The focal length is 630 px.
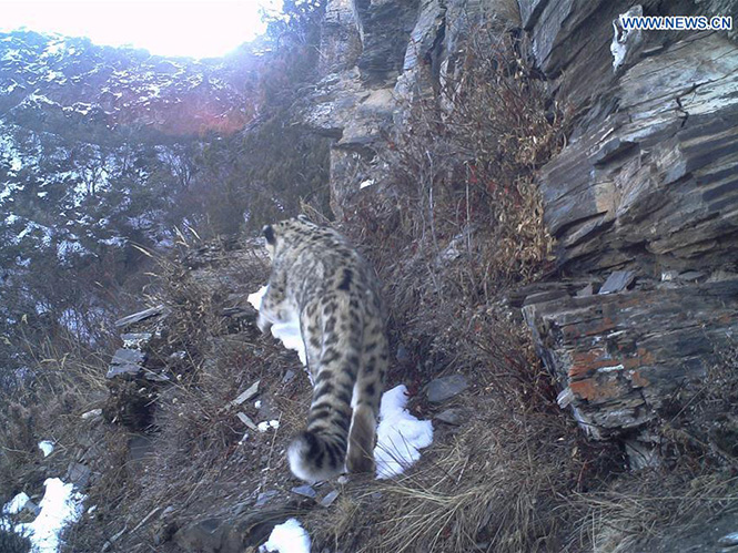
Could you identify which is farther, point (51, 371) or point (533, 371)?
point (51, 371)

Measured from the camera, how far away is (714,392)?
3.46 m

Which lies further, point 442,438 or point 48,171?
point 48,171

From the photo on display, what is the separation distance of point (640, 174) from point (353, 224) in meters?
4.09

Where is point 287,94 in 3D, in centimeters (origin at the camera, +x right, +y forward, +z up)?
(-229, 1797, 515)

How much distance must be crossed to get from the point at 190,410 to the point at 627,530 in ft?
15.0

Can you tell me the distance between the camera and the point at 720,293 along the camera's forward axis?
4127mm

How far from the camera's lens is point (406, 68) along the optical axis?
10.6 meters

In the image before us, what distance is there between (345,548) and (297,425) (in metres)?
1.68

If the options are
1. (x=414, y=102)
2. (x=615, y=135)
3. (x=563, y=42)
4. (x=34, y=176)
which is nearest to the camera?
(x=615, y=135)

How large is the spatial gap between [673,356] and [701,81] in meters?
2.52

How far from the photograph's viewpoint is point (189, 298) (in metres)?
7.98

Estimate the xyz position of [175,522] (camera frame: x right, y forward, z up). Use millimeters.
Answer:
(-1664, 5471, -2124)

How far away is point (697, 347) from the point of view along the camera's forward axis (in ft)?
12.6

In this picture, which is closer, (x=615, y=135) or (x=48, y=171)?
(x=615, y=135)

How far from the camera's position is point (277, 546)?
4585mm

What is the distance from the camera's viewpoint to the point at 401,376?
598 cm

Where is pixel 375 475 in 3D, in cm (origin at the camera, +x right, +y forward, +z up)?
(5, 482, -152)

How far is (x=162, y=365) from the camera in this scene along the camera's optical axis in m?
7.75

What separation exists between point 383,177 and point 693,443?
19.0ft

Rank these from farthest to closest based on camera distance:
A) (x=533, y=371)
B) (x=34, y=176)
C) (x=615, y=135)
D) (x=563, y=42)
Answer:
(x=34, y=176) > (x=563, y=42) > (x=615, y=135) > (x=533, y=371)

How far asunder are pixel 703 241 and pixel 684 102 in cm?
126

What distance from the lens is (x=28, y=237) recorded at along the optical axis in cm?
1606
